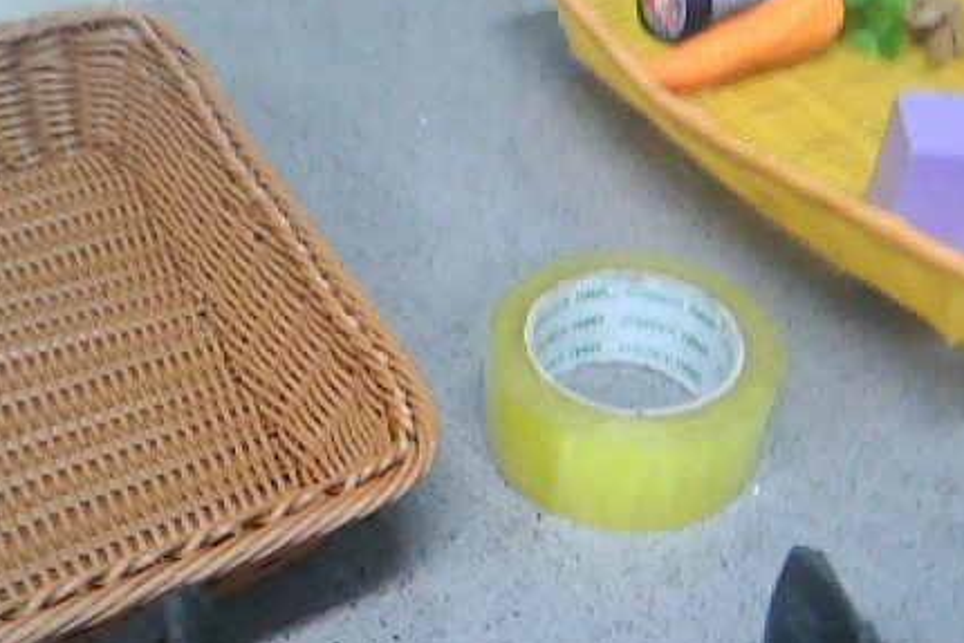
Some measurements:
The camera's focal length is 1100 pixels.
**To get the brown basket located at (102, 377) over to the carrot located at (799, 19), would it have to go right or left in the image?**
Right.

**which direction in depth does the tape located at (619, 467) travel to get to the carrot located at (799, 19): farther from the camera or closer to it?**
Farther.

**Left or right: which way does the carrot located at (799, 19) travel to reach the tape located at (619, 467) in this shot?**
Left.

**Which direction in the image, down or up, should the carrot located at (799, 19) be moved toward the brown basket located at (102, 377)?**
Down.

